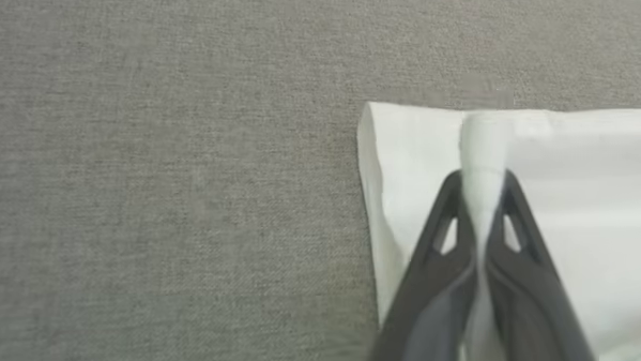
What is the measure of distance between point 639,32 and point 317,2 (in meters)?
0.20

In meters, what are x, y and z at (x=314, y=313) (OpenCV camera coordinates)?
(-0.001, 0.038, 0.160)

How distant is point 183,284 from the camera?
0.16 m

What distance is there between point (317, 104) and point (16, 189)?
96mm

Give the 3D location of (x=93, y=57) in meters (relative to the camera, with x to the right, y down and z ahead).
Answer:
(-0.079, -0.045, 0.209)

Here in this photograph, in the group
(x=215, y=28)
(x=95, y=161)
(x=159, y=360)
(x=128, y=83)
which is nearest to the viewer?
(x=159, y=360)

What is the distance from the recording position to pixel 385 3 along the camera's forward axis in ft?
0.84

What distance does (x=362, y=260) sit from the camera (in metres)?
0.17

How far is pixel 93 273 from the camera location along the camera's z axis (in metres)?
0.16

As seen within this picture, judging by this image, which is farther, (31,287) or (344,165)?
(344,165)

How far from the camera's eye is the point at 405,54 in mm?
232

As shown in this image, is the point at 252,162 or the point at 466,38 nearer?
the point at 252,162

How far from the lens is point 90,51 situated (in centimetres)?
21.1

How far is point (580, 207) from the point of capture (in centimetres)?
16.2

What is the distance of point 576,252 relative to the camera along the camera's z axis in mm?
155

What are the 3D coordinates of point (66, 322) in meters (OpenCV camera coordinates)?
(-0.063, 0.036, 0.156)

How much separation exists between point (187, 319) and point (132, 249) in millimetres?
27

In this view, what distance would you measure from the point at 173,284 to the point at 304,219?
0.04m

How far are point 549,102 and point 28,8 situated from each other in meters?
0.21

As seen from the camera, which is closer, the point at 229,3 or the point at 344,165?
the point at 344,165

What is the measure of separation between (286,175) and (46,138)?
73mm

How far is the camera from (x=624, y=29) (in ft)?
0.92

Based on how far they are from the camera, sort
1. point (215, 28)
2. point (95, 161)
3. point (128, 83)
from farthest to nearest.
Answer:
1. point (215, 28)
2. point (128, 83)
3. point (95, 161)
